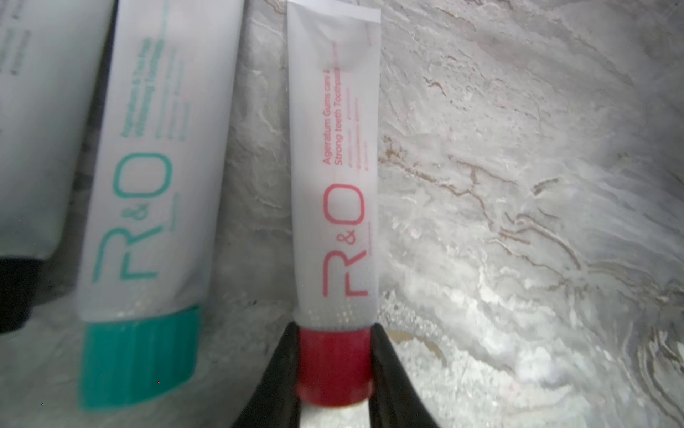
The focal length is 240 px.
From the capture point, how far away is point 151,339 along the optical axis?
65 millimetres

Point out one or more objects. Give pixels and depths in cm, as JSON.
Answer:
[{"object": "green-capped tube", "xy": [155, 166], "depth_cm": 7.6}, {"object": "red-capped toothpaste tube", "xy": [333, 166], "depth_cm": 9.5}]

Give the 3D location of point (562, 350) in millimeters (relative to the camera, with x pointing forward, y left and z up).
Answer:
(131, -123, -74)

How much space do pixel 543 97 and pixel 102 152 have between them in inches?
9.04

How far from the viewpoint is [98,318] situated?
62mm

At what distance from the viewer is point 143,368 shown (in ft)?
0.21

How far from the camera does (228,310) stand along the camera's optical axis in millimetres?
95

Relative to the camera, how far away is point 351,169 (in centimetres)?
9.6

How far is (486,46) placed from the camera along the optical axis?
0.15 meters

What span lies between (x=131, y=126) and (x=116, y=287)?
0.155 ft

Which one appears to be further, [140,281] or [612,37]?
[612,37]

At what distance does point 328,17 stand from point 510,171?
0.13 metres

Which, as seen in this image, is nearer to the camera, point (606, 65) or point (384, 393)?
point (384, 393)

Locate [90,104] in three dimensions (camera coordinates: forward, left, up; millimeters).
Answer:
(93, 97, 37)

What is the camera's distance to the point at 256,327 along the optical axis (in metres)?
0.10

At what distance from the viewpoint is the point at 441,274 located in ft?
0.39

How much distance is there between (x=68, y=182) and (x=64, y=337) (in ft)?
0.16

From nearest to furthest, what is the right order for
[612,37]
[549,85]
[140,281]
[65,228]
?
1. [140,281]
2. [65,228]
3. [549,85]
4. [612,37]
